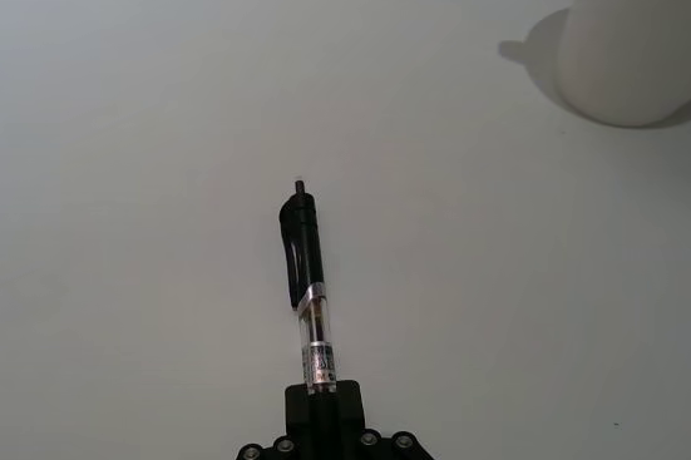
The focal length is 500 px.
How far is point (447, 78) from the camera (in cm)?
25.2
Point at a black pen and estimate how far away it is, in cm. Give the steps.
Location: (296, 216)
Opposite edges: (289, 289), (324, 284)
Apparent size = √((324 − 289)² + (289 − 284)²) = 35 px
Real size ≈ 1.4 cm
Depth = focal length × real size / apparent size = 500 × 1.4 / 35 = 20.0 cm
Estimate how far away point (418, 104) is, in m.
0.244
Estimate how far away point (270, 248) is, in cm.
20.9
